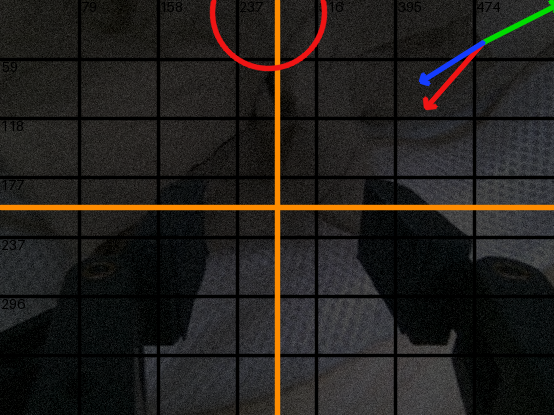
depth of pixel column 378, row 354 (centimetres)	14.2
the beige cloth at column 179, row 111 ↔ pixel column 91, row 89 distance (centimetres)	3.3
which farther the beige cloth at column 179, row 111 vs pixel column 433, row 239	beige cloth at column 179, row 111
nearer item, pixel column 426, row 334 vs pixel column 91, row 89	pixel column 426, row 334
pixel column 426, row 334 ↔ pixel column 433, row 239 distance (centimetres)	2.3
